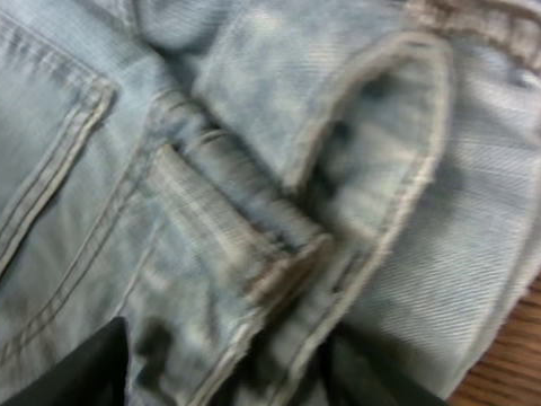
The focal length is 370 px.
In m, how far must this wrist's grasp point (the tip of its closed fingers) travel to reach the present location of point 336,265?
0.033

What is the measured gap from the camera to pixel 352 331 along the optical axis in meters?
0.086

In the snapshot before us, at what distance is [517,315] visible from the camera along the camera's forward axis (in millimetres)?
90

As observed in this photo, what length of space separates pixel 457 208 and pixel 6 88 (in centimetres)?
16.7

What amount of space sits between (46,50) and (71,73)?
0.059 ft

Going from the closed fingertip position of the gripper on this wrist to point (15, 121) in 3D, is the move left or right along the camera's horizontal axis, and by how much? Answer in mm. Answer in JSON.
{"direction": "left", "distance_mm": 92}

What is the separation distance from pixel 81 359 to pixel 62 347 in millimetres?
70

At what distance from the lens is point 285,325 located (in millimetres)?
90

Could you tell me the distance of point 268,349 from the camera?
0.300 feet

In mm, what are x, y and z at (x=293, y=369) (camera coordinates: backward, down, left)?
(-91, 41, -5)

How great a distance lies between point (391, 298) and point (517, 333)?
0.029 metres

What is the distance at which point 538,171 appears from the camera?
0.084m

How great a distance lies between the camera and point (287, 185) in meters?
0.086

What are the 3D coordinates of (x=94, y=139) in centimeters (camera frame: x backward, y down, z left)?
(-12.0, -2.2, 6.1)

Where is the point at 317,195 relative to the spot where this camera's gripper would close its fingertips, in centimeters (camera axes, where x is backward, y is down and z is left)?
(0.6, -3.6, -2.1)

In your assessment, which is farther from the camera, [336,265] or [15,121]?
[15,121]

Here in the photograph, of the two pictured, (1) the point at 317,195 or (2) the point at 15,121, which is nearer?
(1) the point at 317,195

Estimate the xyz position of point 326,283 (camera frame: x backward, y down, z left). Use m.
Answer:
(-0.087, 0.019, -0.013)

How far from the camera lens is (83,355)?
2.64 inches

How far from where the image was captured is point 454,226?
8.9 cm

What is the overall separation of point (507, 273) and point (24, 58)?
0.573ft

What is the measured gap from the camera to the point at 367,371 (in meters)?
0.069

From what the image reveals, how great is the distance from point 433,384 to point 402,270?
0.028m
